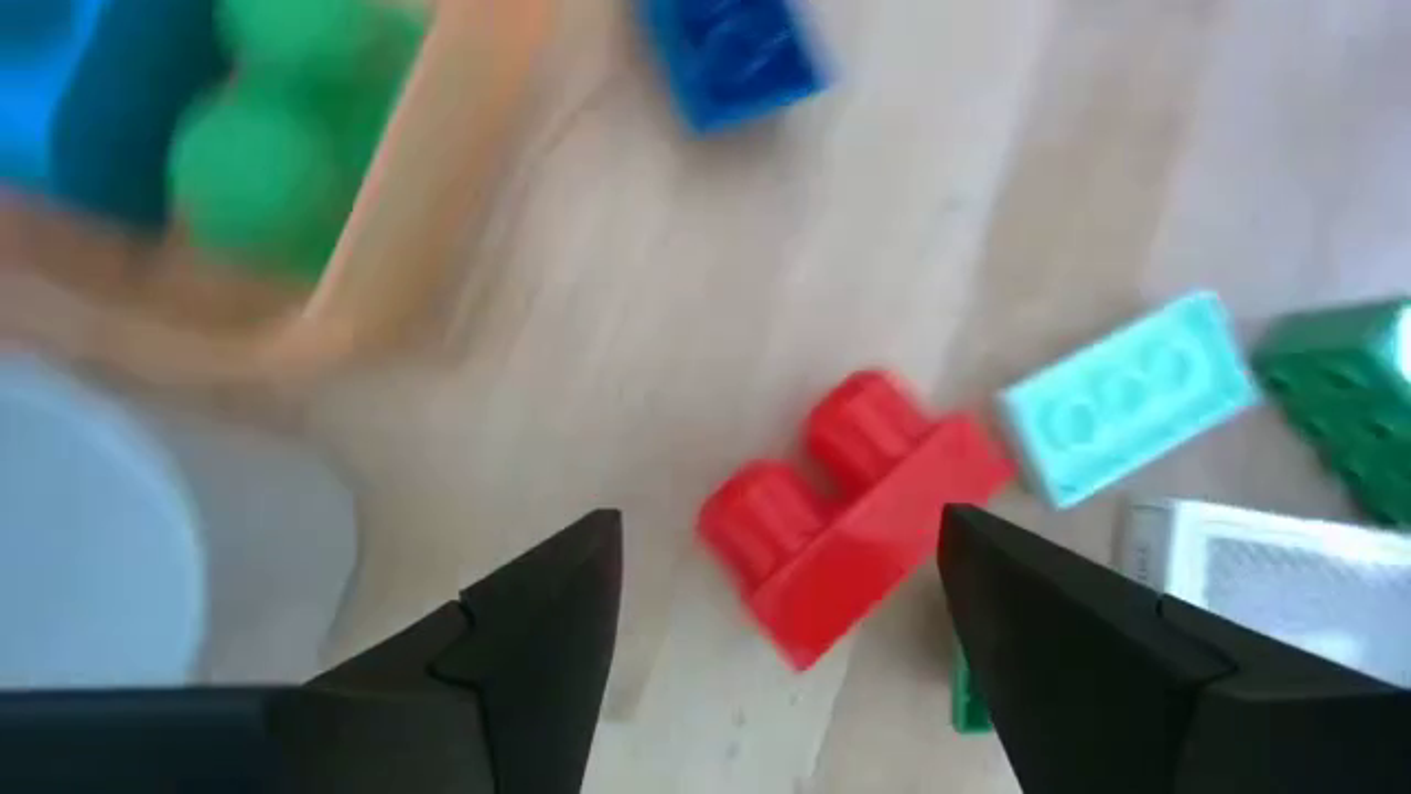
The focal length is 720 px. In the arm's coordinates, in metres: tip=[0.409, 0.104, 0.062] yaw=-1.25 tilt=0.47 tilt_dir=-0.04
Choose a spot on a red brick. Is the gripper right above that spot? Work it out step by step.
Red brick: at (849, 512)
Where the gripper would land: (729, 513)
Offset right in the image ≈ 0.023 m
Offset up in the image ≈ 0.000 m
Image right, in the arm's axes = (cos(yaw), sin(yaw)) = (cos(-1.25), sin(-1.25)) = (0.315, -0.949)
Image up, in the arm's axes = (-sin(yaw), cos(yaw)) = (0.949, 0.315)
Move = offset right × image right + offset up × image up = 0.023 × (0.315, -0.949) + 0.000 × (0.949, 0.315) = (0.007, -0.022) m
New position = tip + move = (0.409, 0.104) + (0.007, -0.022) = (0.416, 0.082) m
Distance to move = √(0.007² + (-0.022)²) = 0.023 m
Lined up (within 0.02 m)? 0.023 ≥ 0.02, so no
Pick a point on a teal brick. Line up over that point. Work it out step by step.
Teal brick: at (1125, 398)
Where the gripper would land: (729, 513)
Offset right in the image ≈ 0.102 m
Offset up in the image ≈ 0.025 m
Image right, in the arm's axes = (cos(yaw), sin(yaw)) = (cos(-1.25), sin(-1.25)) = (0.315, -0.949)
Image up, in the arm's axes = (-sin(yaw), cos(yaw)) = (0.949, 0.315)
Move = offset right × image right + offset up × image up = 0.102 × (0.315, -0.949) + 0.025 × (0.949, 0.315) = (0.056, -0.089) m
New position = tip + move = (0.409, 0.104) + (0.056, -0.089) = (0.465, 0.015) m
Distance to move = √(0.056² + (-0.089)²) = 0.105 m
Lined up to begin with (within 0.02 m)? 0.105 ≥ 0.02, so no
